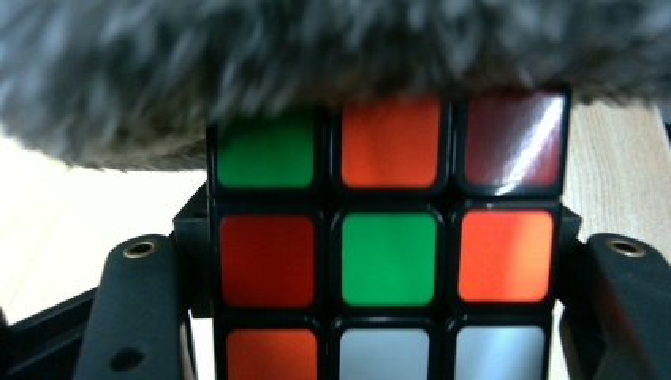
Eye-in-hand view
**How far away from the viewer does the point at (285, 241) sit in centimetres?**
~6.7 cm

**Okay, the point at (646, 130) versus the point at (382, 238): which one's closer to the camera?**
the point at (382, 238)

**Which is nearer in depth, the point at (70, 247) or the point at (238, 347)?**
the point at (238, 347)

